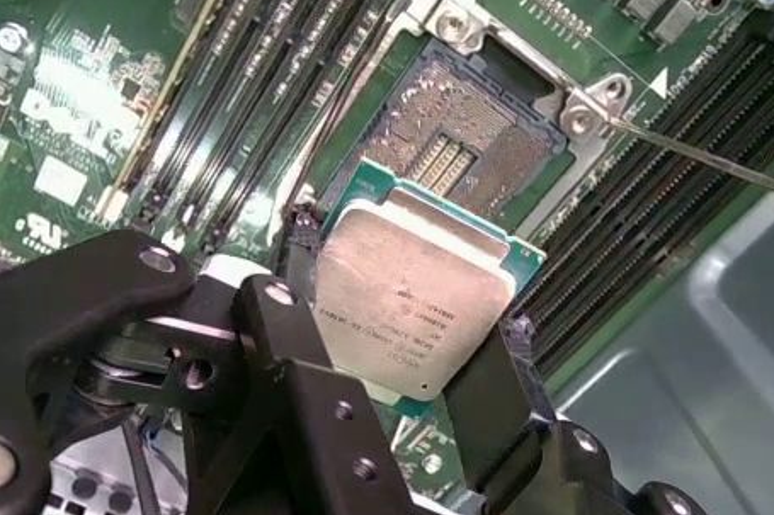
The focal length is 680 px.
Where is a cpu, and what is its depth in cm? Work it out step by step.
Location: (412, 310)
Opposite edges: (321, 246), (487, 334)
Span in the image = √((487 - 321)² + (334 - 246)²) = 188 px
Actual span ≈ 4.4 cm
Depth = focal length × actual span / span in the image = 680 × 4.4 / 188 = 15.9 cm
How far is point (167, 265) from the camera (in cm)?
10.8
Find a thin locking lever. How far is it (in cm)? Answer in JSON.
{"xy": [710, 160], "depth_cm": 15.4}
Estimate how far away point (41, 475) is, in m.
0.065
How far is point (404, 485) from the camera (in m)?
0.081
